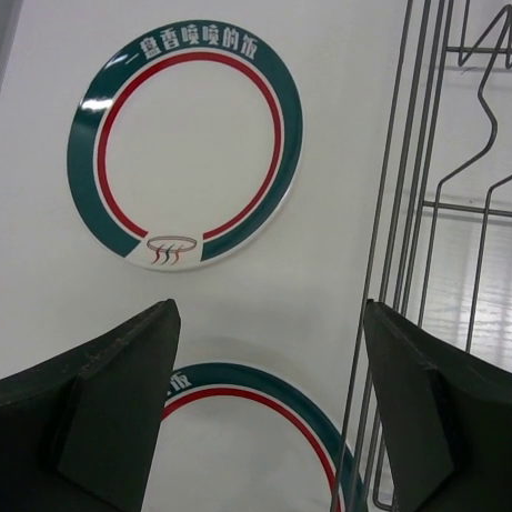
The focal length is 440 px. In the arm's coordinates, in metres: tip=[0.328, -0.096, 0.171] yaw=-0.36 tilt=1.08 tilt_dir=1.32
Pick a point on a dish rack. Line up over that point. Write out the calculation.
Dish rack: at (504, 247)
Going straight down, the gripper lands at: (323, 329)
Offset right in the image ≈ 0.124 m
Offset up in the image ≈ 0.052 m
Image right, in the arm's axes = (cos(yaw), sin(yaw)) = (cos(-0.36), sin(-0.36)) = (0.936, -0.352)
Image up, in the arm's axes = (-sin(yaw), cos(yaw)) = (0.352, 0.936)
Move = offset right × image right + offset up × image up = 0.124 × (0.936, -0.352) + 0.052 × (0.352, 0.936) = (0.134, 0.005) m
New position = tip + move = (0.328, -0.096) + (0.134, 0.005) = (0.462, -0.091) m
Distance to move = √(0.134² + 0.005²) = 0.134 m
Lined up to begin with (within 0.02 m)? 0.134 ≥ 0.02, so no
